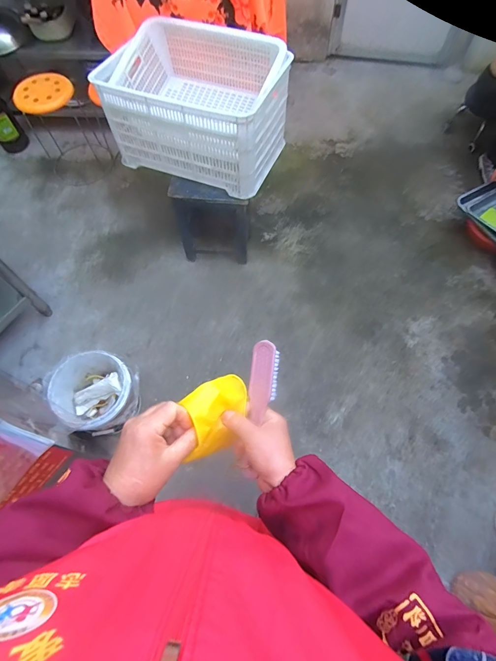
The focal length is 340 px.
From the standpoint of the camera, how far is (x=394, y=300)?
1567mm

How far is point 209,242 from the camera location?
1647mm

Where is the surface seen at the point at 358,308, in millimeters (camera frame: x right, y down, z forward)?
(504, -102, 1548)

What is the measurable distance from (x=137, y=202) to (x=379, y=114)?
1537mm

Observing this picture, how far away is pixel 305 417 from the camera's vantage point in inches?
52.82

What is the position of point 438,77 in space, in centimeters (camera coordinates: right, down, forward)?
(120.4, -160.2, 215.6)

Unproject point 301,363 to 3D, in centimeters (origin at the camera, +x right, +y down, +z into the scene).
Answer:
(22.6, 14.1, 144.3)

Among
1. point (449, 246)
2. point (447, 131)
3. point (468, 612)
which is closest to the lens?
point (468, 612)

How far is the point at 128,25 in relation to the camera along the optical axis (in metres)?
1.261

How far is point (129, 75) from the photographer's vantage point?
1.227 m

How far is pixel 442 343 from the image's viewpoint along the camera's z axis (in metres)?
1.473

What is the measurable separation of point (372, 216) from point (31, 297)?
1649 millimetres

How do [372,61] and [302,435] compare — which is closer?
[302,435]

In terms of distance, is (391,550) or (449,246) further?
(449,246)

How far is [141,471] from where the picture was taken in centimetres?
33.7

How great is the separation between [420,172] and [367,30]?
1031 millimetres

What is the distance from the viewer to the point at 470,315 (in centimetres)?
153.5

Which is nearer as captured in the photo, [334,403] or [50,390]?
[50,390]

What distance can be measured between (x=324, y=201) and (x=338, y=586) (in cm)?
180.0

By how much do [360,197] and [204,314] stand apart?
1.047m

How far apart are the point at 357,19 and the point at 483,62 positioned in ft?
2.557

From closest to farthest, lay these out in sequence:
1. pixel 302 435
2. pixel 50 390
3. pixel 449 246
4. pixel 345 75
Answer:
1. pixel 50 390
2. pixel 302 435
3. pixel 449 246
4. pixel 345 75

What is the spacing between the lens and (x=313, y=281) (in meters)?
1.605
